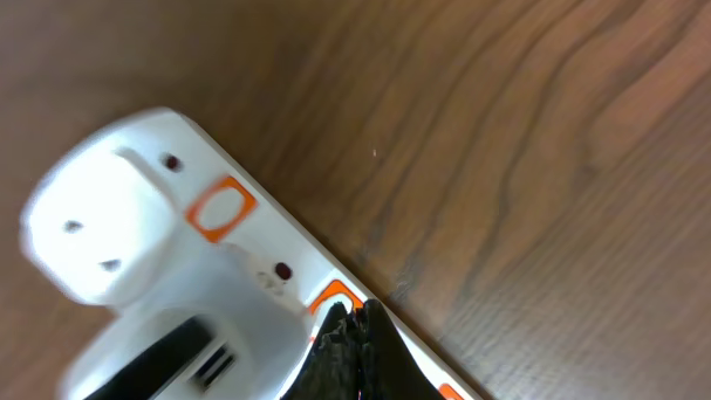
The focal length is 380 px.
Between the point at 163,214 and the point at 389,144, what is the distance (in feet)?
0.293

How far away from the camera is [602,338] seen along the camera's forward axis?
0.516ft

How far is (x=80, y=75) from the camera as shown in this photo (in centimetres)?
15.6

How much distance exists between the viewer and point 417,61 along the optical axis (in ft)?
0.516

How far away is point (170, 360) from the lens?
0.080 m

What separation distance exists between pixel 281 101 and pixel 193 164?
4.5 centimetres

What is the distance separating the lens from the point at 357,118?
157 mm

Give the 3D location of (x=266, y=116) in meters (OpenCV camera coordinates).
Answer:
(-0.037, -0.035, 0.157)

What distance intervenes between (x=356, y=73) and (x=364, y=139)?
1.10 inches

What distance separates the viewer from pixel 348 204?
15.7 cm

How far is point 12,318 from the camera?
15.6 cm

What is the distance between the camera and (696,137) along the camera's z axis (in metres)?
0.157

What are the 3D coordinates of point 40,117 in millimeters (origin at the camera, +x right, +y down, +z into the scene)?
(-133, -35, 156)

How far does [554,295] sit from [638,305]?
3.5 centimetres

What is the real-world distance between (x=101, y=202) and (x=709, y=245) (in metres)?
0.233

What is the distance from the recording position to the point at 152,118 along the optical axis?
13.4cm

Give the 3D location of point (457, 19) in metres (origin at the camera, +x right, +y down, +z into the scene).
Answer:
(0.042, -0.075, 0.157)

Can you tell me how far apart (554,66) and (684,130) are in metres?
0.059
